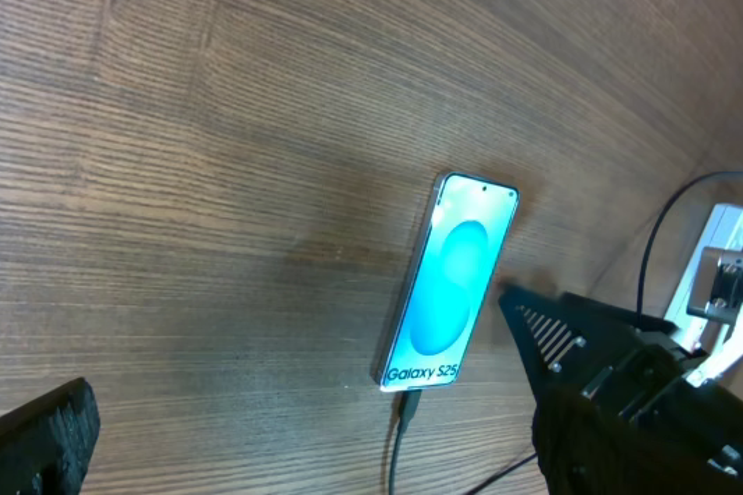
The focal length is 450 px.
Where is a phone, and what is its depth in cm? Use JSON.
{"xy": [471, 208], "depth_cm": 27.4}
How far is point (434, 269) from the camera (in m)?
0.276
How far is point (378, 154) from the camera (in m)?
0.239
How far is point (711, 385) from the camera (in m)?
0.246
